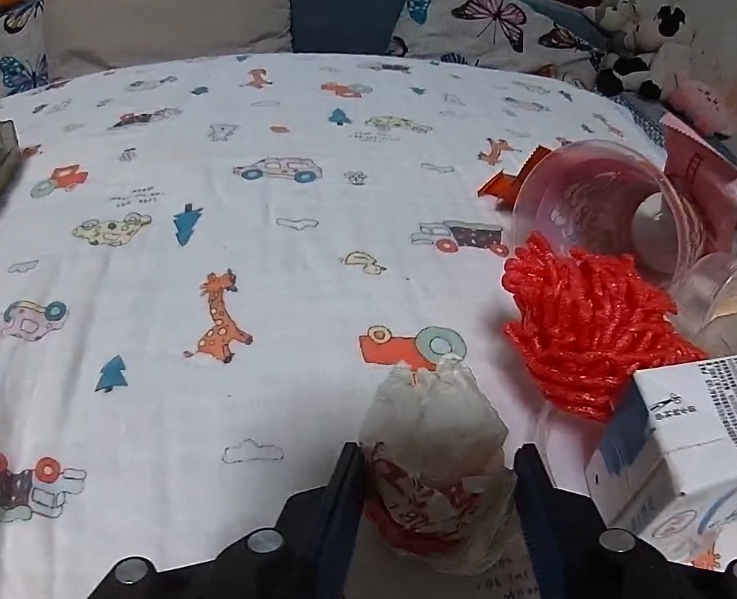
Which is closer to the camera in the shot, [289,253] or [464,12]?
[289,253]

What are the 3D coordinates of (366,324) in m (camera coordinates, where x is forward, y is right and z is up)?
(0.195, -0.001, -0.011)

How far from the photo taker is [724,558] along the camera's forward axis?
0.126m

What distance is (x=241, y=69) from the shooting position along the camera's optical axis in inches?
15.60

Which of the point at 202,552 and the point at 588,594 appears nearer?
the point at 588,594

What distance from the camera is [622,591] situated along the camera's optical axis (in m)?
0.054

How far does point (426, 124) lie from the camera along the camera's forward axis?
0.344 metres

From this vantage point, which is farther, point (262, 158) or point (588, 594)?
point (262, 158)

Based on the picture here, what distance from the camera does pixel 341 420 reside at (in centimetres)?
16.3

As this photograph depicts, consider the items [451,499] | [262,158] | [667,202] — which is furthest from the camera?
[262,158]

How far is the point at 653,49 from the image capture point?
3.295ft

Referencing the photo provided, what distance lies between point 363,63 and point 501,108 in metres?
0.151

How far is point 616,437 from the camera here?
121mm

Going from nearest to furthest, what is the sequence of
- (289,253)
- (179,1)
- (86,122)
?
(289,253), (86,122), (179,1)

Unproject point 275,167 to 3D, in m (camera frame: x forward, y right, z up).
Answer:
(0.273, -0.059, 0.081)

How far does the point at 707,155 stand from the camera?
0.192m

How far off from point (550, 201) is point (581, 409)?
12.2 cm

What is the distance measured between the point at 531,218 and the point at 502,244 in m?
0.030

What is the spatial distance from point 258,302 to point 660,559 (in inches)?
6.90

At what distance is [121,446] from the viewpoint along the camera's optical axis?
144mm

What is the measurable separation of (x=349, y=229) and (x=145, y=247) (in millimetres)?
108

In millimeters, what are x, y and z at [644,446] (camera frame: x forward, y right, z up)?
(103, 74, -39)

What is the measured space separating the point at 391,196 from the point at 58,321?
0.191m
